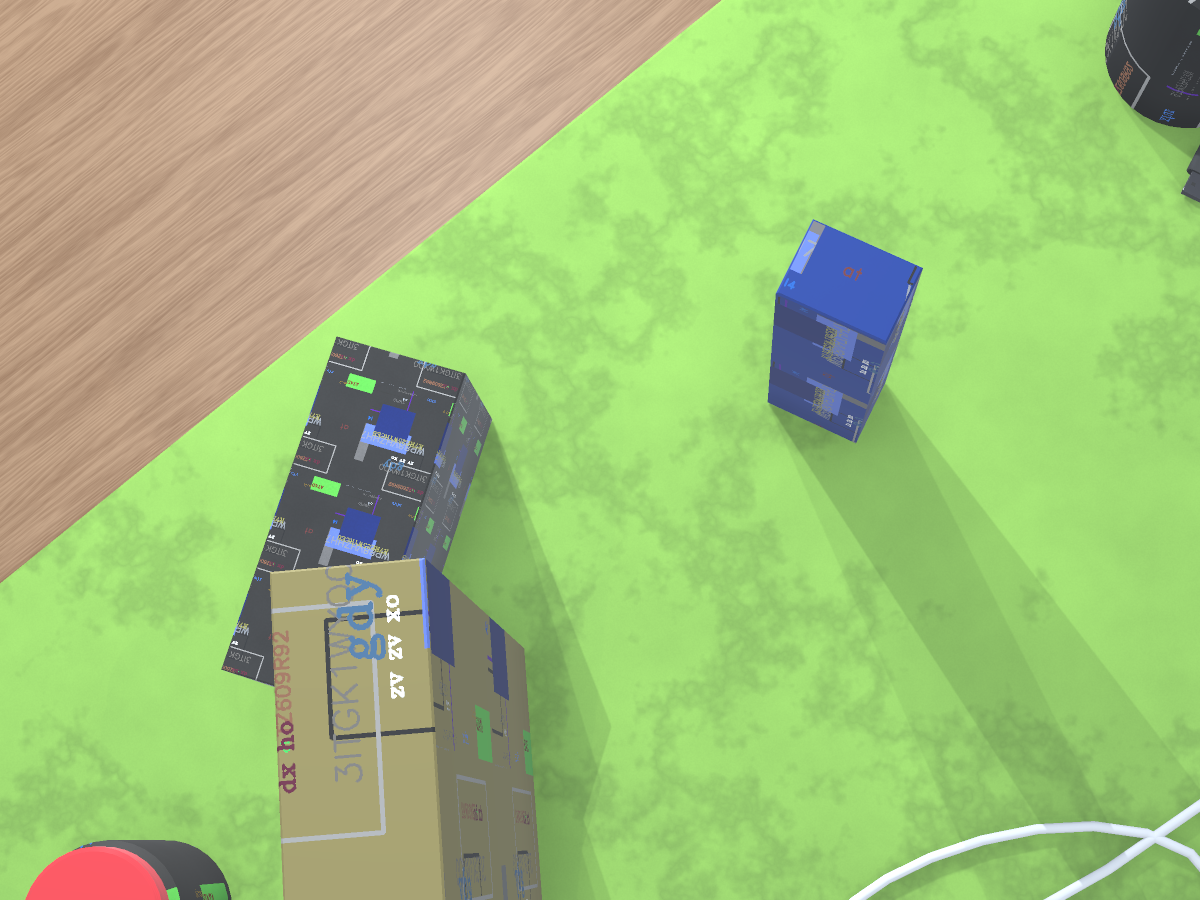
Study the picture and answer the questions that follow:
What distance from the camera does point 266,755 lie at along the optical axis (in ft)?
2.982

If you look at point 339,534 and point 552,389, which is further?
point 552,389

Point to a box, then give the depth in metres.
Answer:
[367, 479], 0.836 metres

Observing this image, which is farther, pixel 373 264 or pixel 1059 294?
pixel 373 264

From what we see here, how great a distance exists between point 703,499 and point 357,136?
1.065 meters

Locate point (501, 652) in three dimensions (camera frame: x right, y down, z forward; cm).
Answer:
(-4.4, 9.0, 81.3)

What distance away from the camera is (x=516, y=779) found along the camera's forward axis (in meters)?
0.824

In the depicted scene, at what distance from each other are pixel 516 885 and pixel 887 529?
0.263 meters

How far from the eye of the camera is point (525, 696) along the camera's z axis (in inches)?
35.24

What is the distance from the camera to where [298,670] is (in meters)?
0.613

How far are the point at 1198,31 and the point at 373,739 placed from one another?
0.509 meters

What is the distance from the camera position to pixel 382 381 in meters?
0.845

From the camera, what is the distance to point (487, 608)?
3.007 ft

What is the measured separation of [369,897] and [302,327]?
4.246 feet

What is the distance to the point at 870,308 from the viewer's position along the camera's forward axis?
73.8 centimetres

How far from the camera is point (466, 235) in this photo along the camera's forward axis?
0.958m

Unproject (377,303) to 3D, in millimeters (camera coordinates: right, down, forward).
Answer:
(-116, -77, 954)
